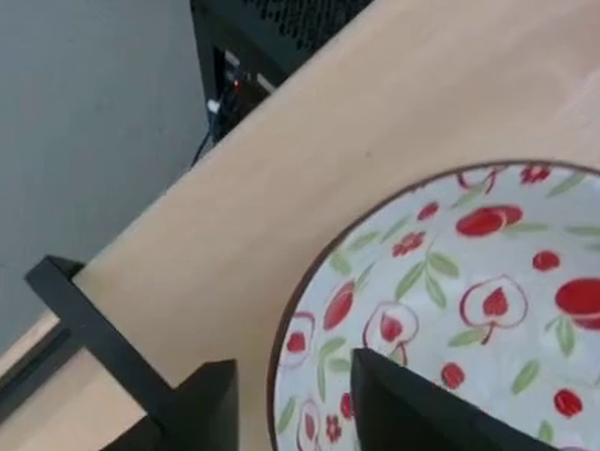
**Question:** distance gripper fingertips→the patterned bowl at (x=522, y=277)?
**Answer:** 9.1 cm

